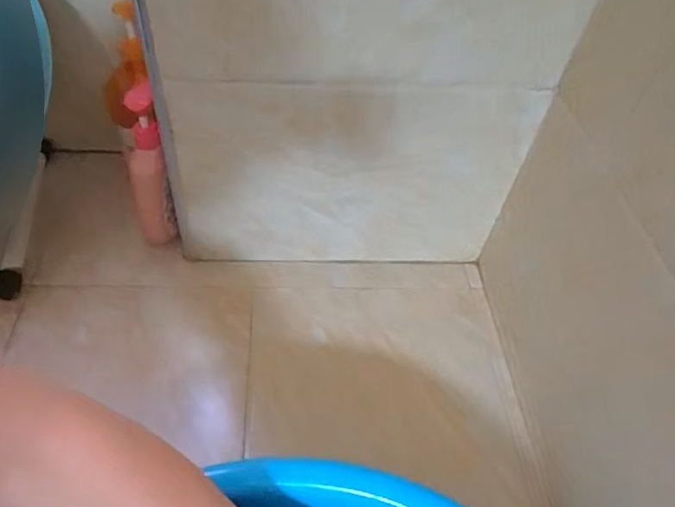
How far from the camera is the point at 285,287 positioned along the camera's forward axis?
67.5 cm

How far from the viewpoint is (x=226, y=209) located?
0.623 meters

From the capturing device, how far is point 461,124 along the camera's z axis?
556mm

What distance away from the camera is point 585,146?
504mm

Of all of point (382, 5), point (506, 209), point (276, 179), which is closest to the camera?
point (382, 5)

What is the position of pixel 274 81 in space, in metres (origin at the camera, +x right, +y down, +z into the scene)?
(-0.061, -0.166, 0.484)

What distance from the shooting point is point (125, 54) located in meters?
0.629

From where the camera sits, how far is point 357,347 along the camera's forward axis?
644mm

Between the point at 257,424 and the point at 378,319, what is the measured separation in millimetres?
197

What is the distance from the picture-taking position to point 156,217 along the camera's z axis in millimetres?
666

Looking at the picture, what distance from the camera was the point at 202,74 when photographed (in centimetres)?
47.5

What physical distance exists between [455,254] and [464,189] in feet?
0.409

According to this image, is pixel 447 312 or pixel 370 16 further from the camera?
pixel 447 312

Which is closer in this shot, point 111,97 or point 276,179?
point 276,179

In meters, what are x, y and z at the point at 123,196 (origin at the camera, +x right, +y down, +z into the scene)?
(-0.334, -0.089, 0.771)

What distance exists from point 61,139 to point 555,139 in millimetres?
722

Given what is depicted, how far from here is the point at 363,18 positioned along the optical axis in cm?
46.9

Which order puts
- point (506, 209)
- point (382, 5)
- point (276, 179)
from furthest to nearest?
point (506, 209)
point (276, 179)
point (382, 5)

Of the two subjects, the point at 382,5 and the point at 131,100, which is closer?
the point at 382,5

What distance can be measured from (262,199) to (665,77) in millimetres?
406

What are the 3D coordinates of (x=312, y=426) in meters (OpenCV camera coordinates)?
(-0.029, 0.198, 0.593)

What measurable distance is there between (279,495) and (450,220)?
40.9cm

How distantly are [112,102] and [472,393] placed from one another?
0.617 meters
